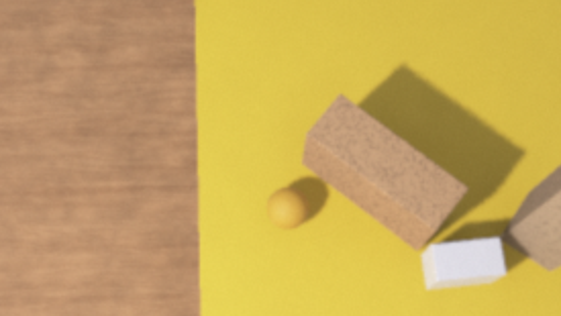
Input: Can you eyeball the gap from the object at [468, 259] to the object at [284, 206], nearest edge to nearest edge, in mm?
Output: 113
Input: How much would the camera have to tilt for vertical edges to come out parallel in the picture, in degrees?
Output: 72
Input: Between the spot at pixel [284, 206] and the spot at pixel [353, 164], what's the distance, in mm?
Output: 80
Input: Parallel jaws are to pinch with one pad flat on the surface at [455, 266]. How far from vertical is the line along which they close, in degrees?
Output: 1
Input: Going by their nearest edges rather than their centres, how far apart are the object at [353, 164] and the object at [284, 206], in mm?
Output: 28
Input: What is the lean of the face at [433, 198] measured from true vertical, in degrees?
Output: 90
